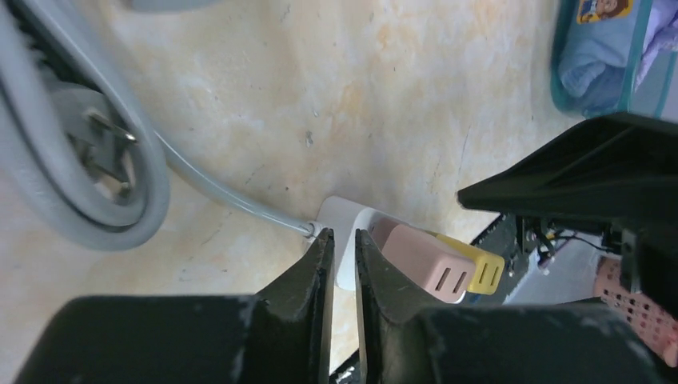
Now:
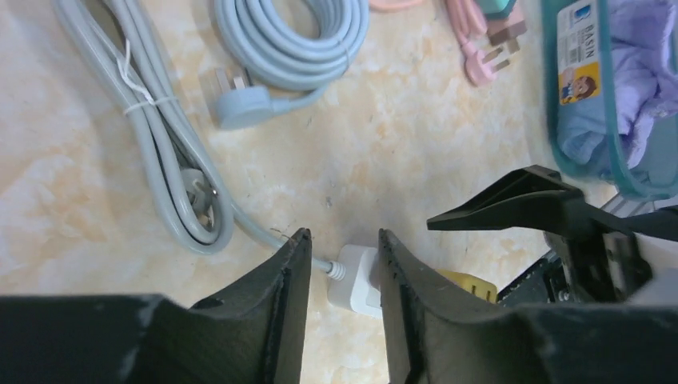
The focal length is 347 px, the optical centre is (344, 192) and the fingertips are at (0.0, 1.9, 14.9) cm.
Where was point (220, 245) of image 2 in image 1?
[150, 223]
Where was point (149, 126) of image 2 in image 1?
out of view
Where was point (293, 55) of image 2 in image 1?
out of view
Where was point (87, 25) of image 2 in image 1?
out of view
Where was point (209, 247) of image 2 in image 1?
[127, 235]
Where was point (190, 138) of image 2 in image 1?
[72, 27]
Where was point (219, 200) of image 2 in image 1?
[140, 147]
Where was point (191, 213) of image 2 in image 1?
[81, 178]
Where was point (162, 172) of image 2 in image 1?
[8, 103]
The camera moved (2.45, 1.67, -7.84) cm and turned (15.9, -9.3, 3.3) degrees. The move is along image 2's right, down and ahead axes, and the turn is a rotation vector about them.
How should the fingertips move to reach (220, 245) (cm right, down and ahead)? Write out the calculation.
Same point in image 1: (150, 223)
Lens distortion: small
With the camera's turn undone = (150, 223) rotated by (-15.9, 9.3, -3.3) degrees = (213, 329)
Shift in y = 329 - 245 = 84 px
Pixels from centre = 329 - 192 = 137 px
Depth = (focal length * move down - pixels from centre * move ahead) / shift = (347 * 1.67 - 137 * (-7.84)) / 84 = (579.49 - (-1074.08)) / 84 = 1653.57 / 84 = 19.7 cm
Right of the camera = (x - centre x) * depth / focal length = (220 - 344) * 19.7 / 347 = -7.0 cm
Down from the camera = (y - centre y) * depth / focal length = (245 - 192) * 19.7 / 347 = 3.0 cm
Offset = (right, down, depth) - fingertips = (-7.0, 3.0, 19.7) - (0.0, 1.9, 14.9) = (-7.0, 1.1, 4.8) cm
Would closing now pinch that exact spot? no
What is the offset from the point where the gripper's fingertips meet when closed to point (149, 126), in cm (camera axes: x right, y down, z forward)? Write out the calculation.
Same point in image 1: out of view, so can't triangulate
Estimated depth ~ 19.0 cm
Right of the camera = (x - centre x) * depth / focal length = (149 - 344) * 19.0 / 347 = -10.7 cm
Down from the camera = (y - centre y) * depth / focal length = (126 - 192) * 19.0 / 347 = -3.6 cm
Offset = (right, down, depth) - fingertips = (-10.7, -3.6, 19.0) - (0.0, 1.9, 14.9) = (-10.7, -5.5, 4.1) cm
Would closing now pinch that exact spot? no
